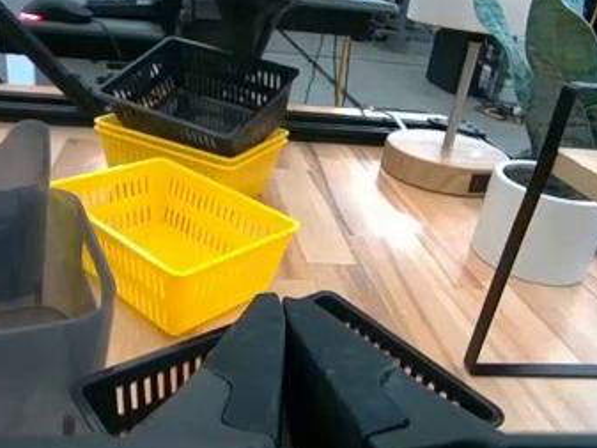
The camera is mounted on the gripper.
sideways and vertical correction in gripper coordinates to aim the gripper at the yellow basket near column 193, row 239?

Left by 4.2 cm and down by 13.0 cm

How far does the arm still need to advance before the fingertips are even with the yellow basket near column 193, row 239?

34.1 cm

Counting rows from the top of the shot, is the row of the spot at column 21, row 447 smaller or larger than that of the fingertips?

Larger

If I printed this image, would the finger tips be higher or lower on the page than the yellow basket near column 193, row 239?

Lower

